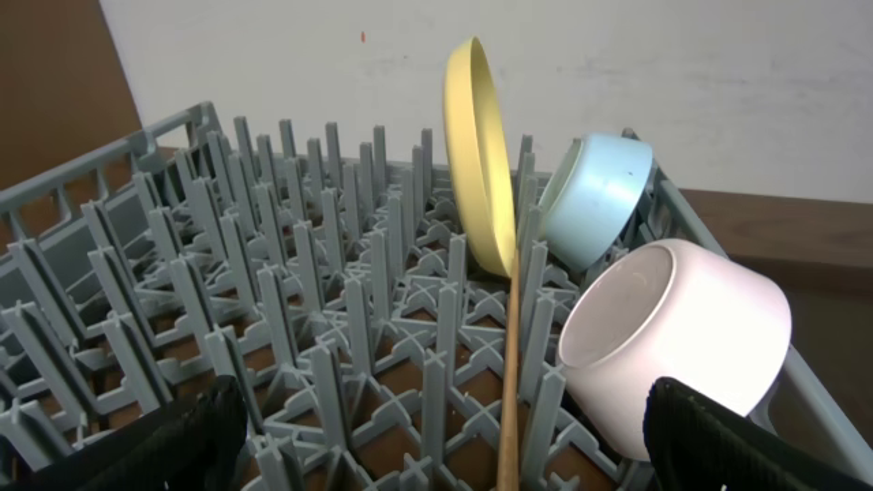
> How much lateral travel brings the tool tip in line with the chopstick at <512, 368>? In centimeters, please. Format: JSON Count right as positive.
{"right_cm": 4.5}
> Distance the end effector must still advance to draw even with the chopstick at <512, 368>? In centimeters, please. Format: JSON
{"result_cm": 14.0}
